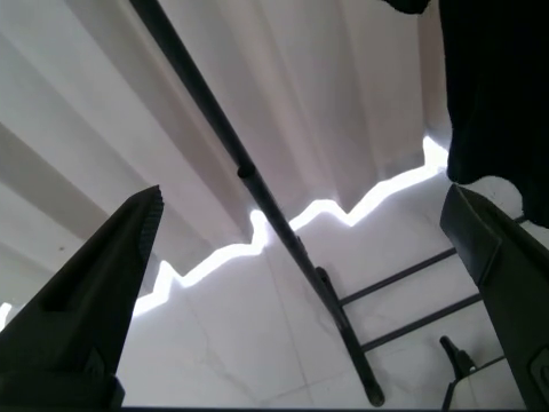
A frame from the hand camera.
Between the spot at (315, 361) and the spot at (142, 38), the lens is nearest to the spot at (142, 38).
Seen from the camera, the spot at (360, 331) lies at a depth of 104 cm.
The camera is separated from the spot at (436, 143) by 118 cm.
